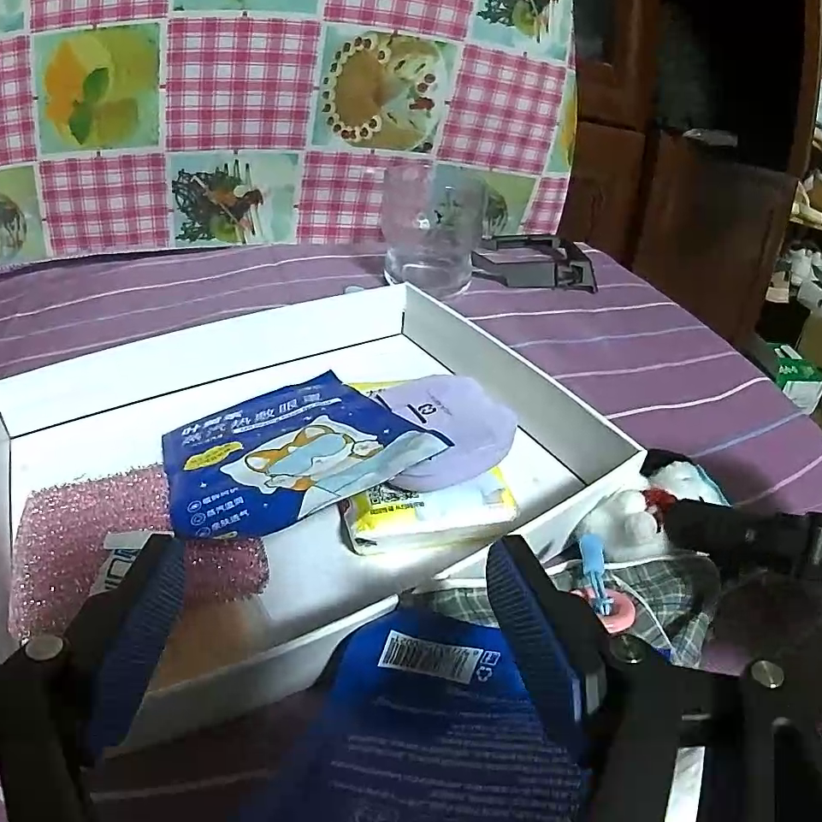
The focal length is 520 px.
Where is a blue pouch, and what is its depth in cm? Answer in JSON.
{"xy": [286, 453], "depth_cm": 20.1}
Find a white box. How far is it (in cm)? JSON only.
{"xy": [91, 415], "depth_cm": 27.4}
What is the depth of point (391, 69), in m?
0.377
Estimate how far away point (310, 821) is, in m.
0.092
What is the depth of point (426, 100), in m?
0.403
